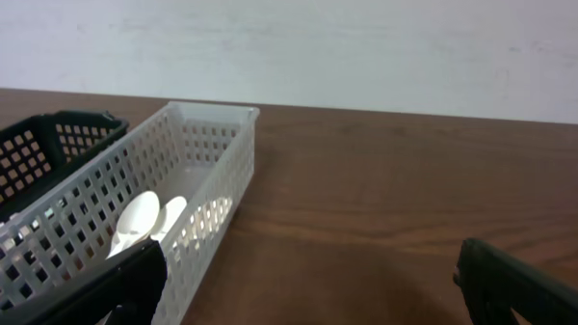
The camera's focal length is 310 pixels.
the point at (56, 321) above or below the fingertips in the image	below
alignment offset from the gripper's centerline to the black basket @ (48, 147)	31.1 cm left / 8.0 cm down
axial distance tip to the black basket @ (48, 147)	26.7 cm
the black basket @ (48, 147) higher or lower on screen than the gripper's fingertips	higher
